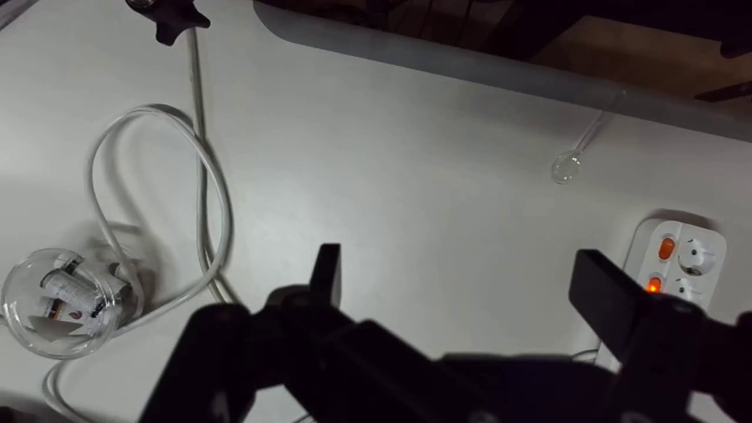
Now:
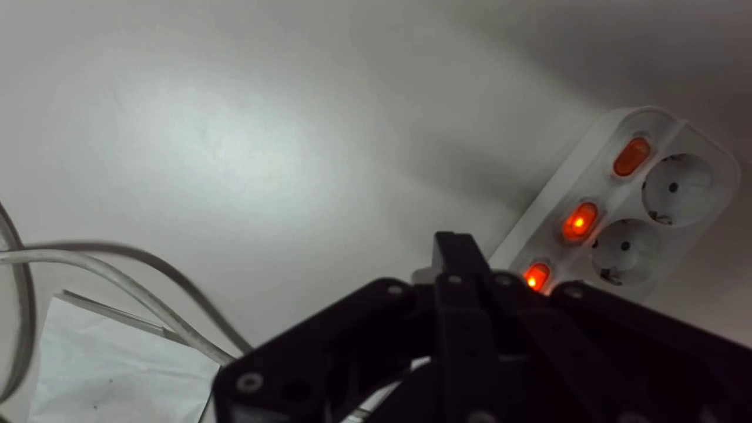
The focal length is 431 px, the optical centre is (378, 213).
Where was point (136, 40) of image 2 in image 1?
[384, 264]
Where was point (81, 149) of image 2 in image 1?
hidden
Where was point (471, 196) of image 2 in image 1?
hidden
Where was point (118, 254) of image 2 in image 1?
hidden
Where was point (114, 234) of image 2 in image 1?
hidden
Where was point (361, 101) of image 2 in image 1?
[508, 256]
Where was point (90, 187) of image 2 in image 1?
hidden
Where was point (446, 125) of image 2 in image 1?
[557, 254]
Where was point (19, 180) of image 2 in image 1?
hidden
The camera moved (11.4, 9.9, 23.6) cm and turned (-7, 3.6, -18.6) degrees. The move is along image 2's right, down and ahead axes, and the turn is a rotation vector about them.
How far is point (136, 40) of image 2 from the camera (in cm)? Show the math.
Same point in image 1: (384, 264)
Lens distortion: small
Corrected for the turn = (384, 264) rotated by (7, -3.6, 18.6) degrees = (349, 207)
Parallax in x = 349 − 136 = 213 px
Pixels from centre = 349 − 378 = -29 px
Depth = (focal length × move right − pixels from centre × move ahead) ÷ parallax = (431 × 11.4 − (-29) × 23.6) ÷ 213 = (4913.4 − (-684.4)) ÷ 213 = 5597.8 ÷ 213 = 26.3 cm
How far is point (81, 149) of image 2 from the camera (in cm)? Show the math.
Same point in image 1: hidden, so can't triangulate
Estimated depth ≈ 28.0 cm
